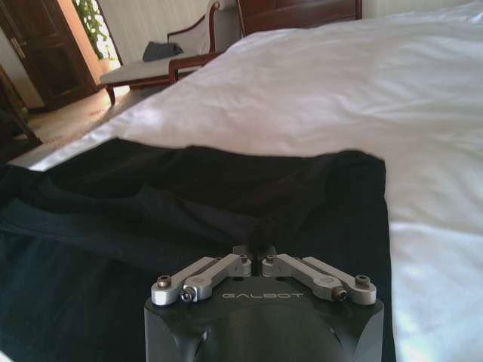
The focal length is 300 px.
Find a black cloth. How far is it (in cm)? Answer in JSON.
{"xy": [156, 50], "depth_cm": 354.6}
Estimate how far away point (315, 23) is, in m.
2.697
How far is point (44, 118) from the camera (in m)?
4.007
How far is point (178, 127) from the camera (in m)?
0.630
